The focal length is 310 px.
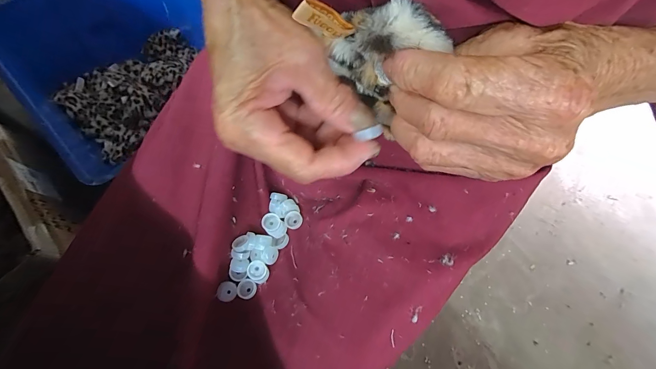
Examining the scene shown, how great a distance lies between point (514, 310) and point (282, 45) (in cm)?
98.4

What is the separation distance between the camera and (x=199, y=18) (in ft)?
3.378

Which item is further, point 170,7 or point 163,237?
point 170,7

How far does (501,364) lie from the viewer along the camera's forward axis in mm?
817

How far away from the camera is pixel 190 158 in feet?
0.925

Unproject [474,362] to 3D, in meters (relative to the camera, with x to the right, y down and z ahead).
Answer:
(0.370, 0.451, 0.811)

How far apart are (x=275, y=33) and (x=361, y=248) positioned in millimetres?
164

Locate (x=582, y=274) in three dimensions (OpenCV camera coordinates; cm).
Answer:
(74.0, 26.3, 93.7)

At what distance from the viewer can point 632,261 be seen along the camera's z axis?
3.208 ft

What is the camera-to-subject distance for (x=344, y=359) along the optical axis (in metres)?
0.217

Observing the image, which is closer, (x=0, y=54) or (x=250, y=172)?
(x=250, y=172)

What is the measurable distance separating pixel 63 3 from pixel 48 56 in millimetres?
143

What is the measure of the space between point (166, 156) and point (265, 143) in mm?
166

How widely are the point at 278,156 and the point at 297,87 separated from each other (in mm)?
38

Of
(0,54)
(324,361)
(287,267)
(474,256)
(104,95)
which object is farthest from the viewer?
(104,95)

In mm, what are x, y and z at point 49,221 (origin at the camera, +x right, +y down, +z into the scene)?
(-489, 64, 540)

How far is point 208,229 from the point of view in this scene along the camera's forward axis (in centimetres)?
25.3

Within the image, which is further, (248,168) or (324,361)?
(248,168)

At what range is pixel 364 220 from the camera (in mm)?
253

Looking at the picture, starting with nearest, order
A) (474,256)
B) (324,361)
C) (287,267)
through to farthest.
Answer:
(324,361), (474,256), (287,267)

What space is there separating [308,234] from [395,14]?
187mm

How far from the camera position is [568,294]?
36.09 inches

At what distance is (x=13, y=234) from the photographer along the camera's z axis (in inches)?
24.45
